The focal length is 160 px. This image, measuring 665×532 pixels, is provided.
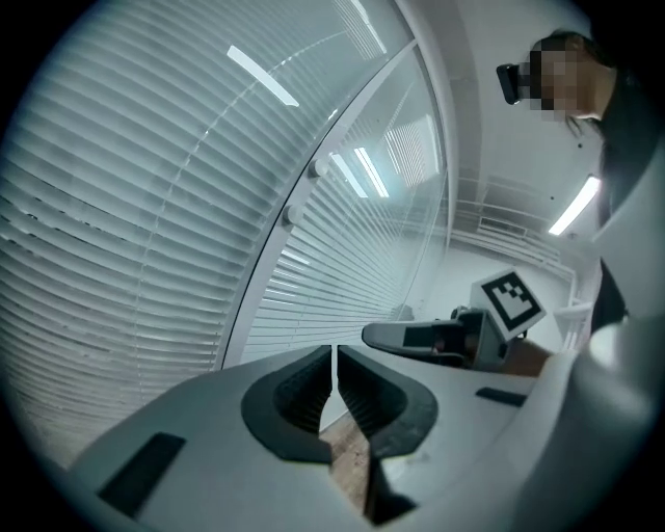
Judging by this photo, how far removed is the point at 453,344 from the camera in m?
0.12

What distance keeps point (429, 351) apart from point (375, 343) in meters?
0.05

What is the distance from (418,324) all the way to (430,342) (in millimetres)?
20

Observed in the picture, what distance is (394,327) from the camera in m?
0.15

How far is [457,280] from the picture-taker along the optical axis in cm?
308.7

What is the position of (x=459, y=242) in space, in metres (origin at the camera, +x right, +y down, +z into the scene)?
(3.139, -0.579, 3.267)

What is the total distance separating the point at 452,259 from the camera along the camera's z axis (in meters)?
3.26

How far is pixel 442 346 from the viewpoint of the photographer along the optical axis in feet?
0.39

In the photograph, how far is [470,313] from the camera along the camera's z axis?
114mm

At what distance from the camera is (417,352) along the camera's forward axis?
0.413 ft

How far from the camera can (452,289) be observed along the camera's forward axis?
3.08 meters

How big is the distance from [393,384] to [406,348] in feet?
0.32

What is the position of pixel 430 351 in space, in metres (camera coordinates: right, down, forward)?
(0.090, 0.080, 0.121)

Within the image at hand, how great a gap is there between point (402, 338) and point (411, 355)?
0.063ft

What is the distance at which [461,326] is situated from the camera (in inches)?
4.55

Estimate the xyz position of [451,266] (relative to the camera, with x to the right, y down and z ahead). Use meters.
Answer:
(2.806, 0.017, 3.224)
